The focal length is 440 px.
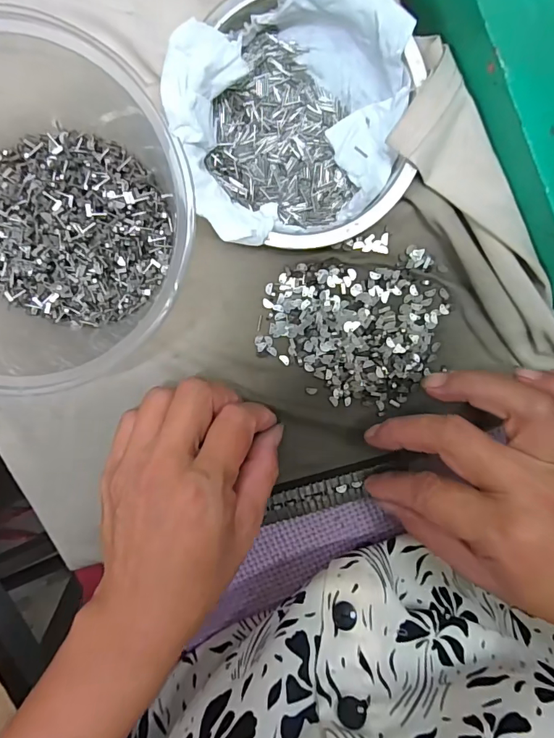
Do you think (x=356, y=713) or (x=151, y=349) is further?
(x=151, y=349)

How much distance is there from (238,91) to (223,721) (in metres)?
0.291

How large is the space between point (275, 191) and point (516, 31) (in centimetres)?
12.5

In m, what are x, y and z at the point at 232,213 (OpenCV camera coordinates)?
(-0.022, -0.077, 0.215)

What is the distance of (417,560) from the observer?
265 millimetres

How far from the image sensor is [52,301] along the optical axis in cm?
23.3

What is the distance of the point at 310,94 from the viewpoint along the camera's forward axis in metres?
0.227

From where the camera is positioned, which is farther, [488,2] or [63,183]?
[63,183]

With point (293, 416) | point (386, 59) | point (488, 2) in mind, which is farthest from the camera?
point (293, 416)

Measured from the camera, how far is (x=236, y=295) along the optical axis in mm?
243

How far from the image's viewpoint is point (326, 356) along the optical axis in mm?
250

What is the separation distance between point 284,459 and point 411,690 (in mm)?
120

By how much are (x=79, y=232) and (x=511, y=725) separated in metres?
0.289

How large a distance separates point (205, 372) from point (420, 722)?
7.26 inches

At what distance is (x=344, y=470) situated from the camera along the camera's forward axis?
0.256 m

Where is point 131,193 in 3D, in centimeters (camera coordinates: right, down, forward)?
(-7.6, -9.1, 22.3)

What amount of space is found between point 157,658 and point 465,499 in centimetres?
15.2

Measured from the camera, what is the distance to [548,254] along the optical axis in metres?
0.216

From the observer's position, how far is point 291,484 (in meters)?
0.256

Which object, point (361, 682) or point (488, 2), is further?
point (361, 682)

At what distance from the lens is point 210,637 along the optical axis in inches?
10.98

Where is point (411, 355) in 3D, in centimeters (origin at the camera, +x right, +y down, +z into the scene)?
(7.6, -0.8, 25.2)

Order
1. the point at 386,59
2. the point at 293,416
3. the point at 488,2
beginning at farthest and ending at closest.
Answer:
1. the point at 293,416
2. the point at 386,59
3. the point at 488,2
